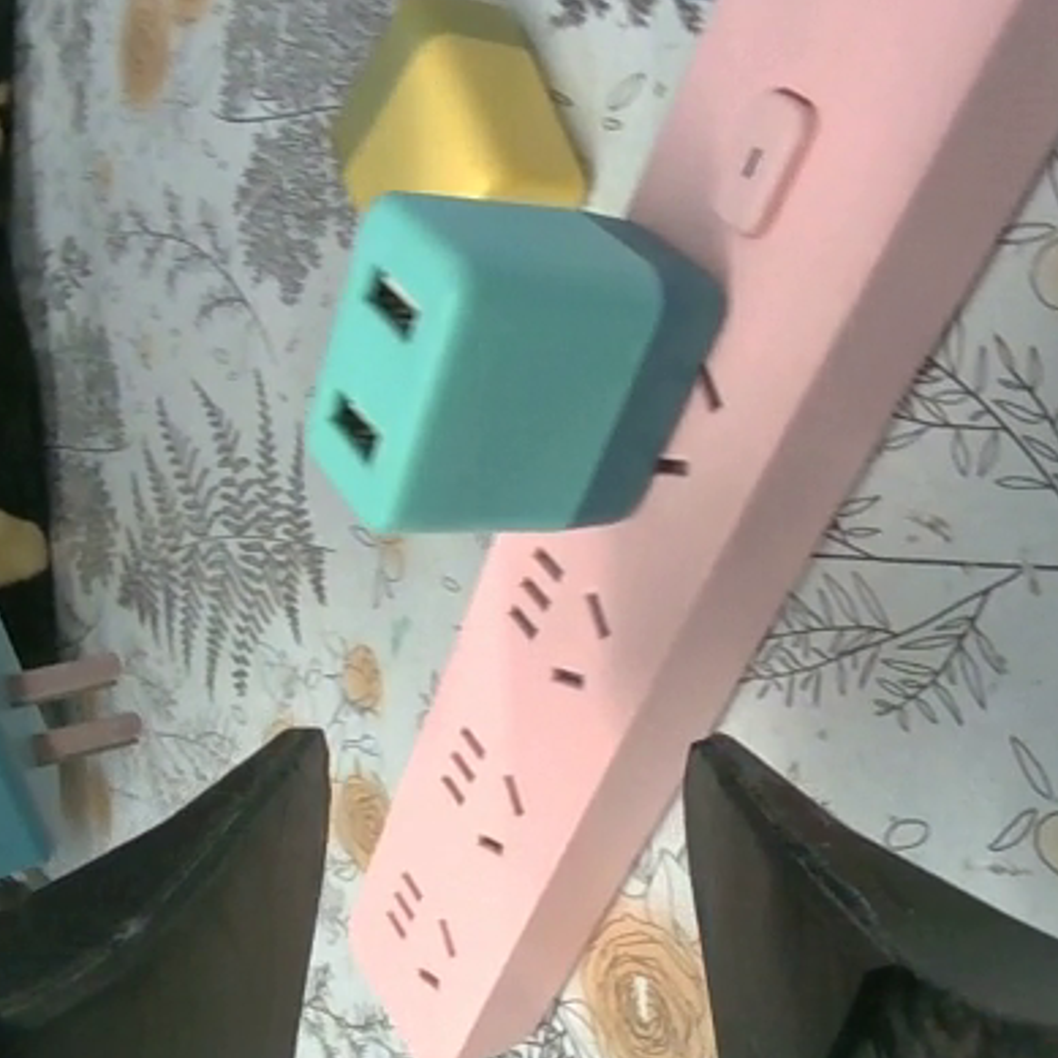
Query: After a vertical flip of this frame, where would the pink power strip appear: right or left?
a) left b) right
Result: b)
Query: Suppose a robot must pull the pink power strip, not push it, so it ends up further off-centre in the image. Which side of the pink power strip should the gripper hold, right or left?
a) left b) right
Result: b)
